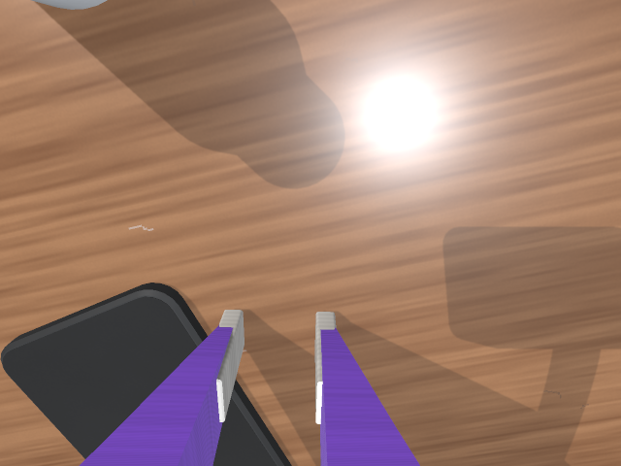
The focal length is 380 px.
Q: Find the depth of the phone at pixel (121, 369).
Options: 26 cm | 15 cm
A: 15 cm
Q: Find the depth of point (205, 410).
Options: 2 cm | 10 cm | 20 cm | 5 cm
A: 10 cm
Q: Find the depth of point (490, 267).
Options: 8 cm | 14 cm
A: 14 cm
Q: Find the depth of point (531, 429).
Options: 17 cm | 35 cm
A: 17 cm
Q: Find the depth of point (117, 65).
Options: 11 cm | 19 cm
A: 11 cm
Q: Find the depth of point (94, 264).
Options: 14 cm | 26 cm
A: 14 cm
